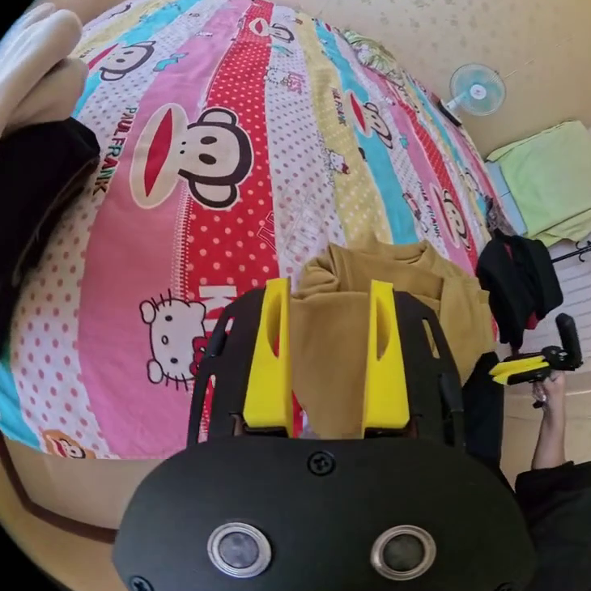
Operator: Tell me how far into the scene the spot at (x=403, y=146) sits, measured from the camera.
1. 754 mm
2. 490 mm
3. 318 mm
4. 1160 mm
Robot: 2
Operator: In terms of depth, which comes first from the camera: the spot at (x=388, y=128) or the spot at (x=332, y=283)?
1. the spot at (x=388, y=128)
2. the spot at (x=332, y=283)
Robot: 2
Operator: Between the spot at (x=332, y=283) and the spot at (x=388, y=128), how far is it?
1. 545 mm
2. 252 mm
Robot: 1
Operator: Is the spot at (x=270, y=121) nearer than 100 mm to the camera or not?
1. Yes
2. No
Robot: 2
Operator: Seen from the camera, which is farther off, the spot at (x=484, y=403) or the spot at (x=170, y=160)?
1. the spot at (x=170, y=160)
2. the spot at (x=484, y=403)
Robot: 2
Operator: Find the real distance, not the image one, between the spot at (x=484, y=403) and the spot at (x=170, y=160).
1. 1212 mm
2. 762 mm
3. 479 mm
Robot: 2
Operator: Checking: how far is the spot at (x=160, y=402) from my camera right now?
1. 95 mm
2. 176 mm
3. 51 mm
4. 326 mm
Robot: 2
